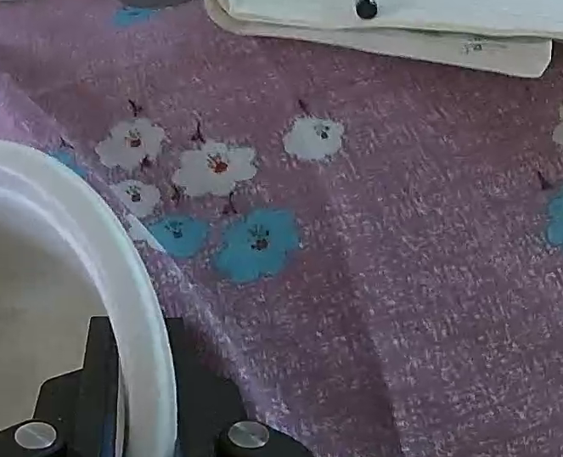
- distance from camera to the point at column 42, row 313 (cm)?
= 14.0
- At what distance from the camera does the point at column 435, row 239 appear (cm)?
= 14.5
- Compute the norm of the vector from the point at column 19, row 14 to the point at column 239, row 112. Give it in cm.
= 18.0
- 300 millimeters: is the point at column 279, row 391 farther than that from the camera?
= No.
